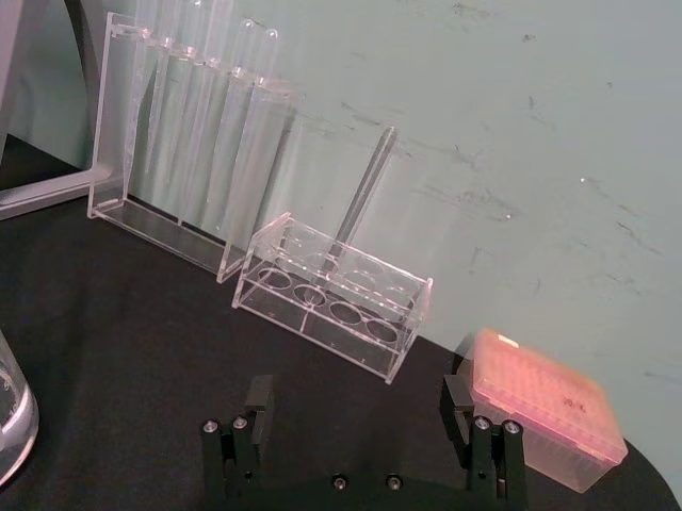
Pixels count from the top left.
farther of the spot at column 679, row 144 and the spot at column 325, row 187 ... the spot at column 325, row 187
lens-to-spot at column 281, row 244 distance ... 42.1 centimeters
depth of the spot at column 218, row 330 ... 33.9 centimeters
